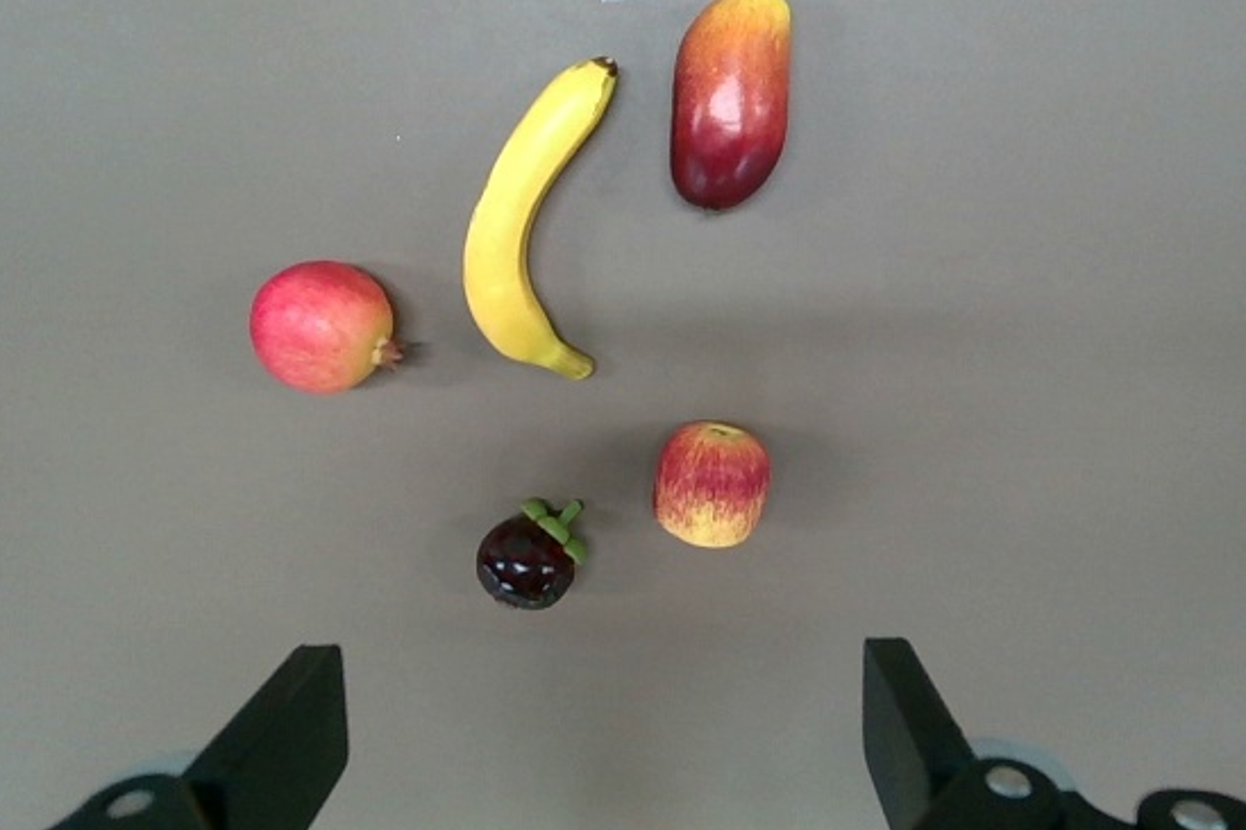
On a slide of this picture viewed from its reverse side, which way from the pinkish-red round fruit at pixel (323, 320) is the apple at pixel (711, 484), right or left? left
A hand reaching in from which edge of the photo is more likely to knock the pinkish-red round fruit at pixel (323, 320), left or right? left
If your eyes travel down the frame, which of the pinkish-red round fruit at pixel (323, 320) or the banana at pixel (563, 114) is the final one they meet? the pinkish-red round fruit
